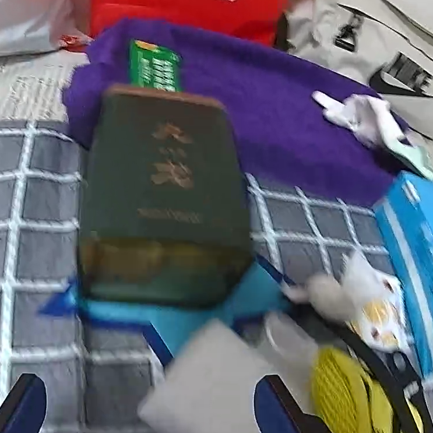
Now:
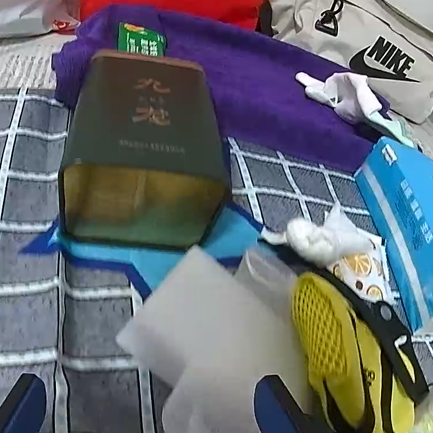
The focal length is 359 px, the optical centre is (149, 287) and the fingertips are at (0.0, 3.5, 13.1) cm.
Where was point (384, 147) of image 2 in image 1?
[404, 183]
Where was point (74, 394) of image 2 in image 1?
out of view
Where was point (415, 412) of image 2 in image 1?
out of view
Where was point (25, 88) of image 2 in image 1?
[34, 120]
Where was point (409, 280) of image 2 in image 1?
[424, 323]
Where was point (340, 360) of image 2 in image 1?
[353, 426]
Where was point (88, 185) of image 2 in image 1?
[105, 243]
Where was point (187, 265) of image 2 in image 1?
[207, 340]
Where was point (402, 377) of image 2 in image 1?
[410, 431]
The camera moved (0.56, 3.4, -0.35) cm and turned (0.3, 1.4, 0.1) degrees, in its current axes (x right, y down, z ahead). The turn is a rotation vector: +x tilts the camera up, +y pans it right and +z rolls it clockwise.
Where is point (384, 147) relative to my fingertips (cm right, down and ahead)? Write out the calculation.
Same point in image 1: (404, 183)
Lens distortion: too large to triangulate
Estimated depth ≈ 23.3 cm
Right of the camera ≈ 19.3 cm
Down from the camera ≈ -11.5 cm
Offset = (right, down, depth) - fingertips = (19.3, -11.5, 23.3) - (0.0, 3.5, 13.1) = (19.3, -15.0, 10.2) cm
Between the fingers? no
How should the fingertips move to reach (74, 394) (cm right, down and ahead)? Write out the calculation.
Same point in image 1: out of view, so can't triangulate
Estimated depth ≈ 14.8 cm
Right of the camera ≈ -3.3 cm
Down from the camera ≈ 4.7 cm
Offset = (right, down, depth) - fingertips = (-3.3, 4.7, 14.8) - (0.0, 3.5, 13.1) = (-3.3, 1.2, 1.7) cm
Between the fingers? maybe
